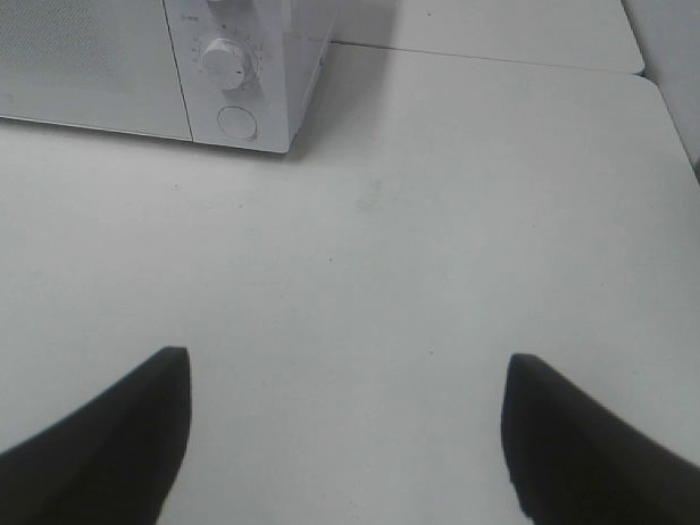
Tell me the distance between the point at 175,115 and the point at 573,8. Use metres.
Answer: 0.557
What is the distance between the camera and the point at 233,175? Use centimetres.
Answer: 52.5
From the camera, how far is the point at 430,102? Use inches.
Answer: 24.0
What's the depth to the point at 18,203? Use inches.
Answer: 19.3
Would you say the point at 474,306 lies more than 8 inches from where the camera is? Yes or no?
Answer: yes
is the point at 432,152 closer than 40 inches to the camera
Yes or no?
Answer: yes
